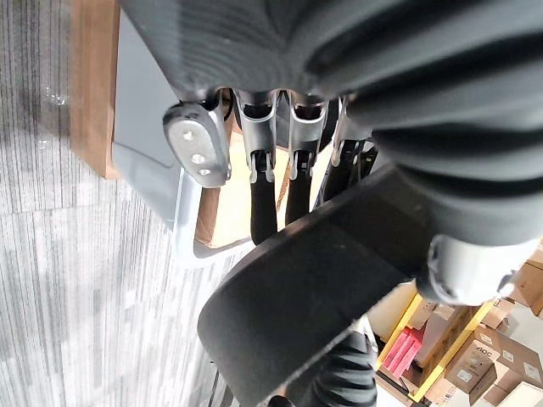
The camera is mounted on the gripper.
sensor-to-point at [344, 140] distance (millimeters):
122
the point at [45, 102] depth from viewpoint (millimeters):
529
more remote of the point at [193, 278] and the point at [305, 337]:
point at [193, 278]
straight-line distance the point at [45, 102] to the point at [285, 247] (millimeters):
702
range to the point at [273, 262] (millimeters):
83
